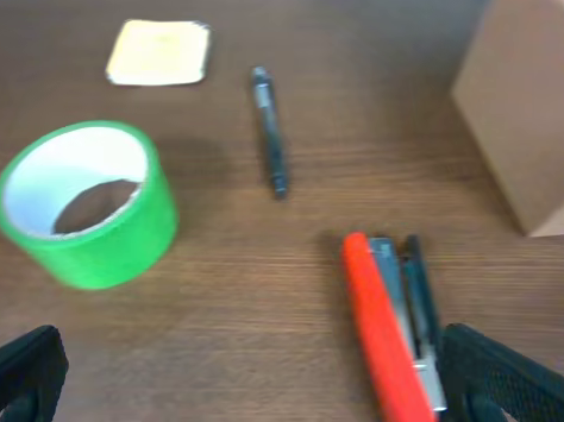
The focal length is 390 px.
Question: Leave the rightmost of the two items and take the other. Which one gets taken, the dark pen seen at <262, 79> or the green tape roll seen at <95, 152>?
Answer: The green tape roll

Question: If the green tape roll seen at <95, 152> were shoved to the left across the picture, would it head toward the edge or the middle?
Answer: The edge

